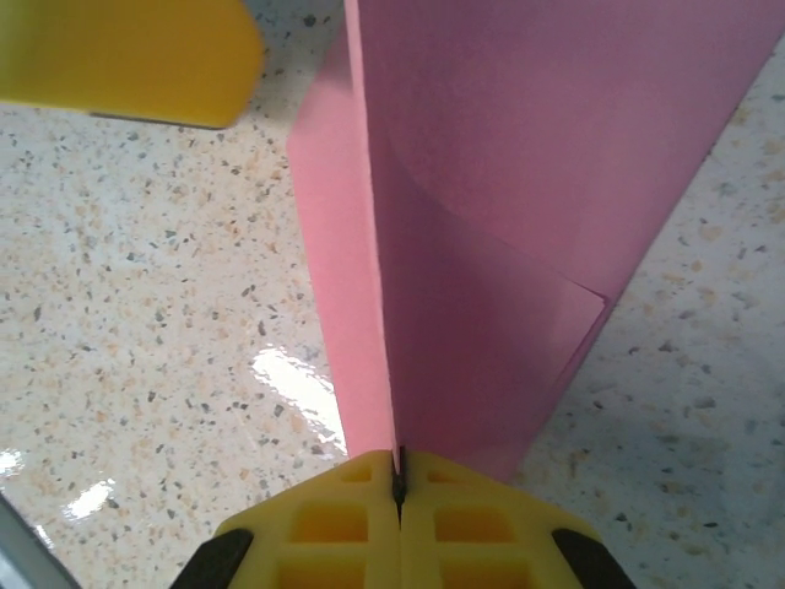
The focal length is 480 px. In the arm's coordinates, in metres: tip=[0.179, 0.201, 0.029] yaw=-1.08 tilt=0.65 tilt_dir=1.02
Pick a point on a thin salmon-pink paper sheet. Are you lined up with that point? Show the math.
Thin salmon-pink paper sheet: pixel (494, 153)
Spot straight below the gripper: (432, 455)
Error right in the image: about 0.017 m
Error up in the image: about 0.070 m
Image right, in the arm's axes = (cos(yaw), sin(yaw)) = (cos(-1.08), sin(-1.08)) = (0.471, -0.882)
Image up, in the arm's axes = (-sin(yaw), cos(yaw)) = (0.882, 0.471)
Move = error right * image right + error up * image up = 0.017 * (0.471, -0.882) + 0.070 * (0.882, 0.471) = (0.070, 0.018) m
New position = tip + move = (0.179, 0.201) + (0.070, 0.018) = (0.249, 0.219) m
Length of the move = sqrt(0.070^2 + 0.018^2) = 0.072 m
Lined up (within 0.02 m)? 0.072 >= 0.02, so no
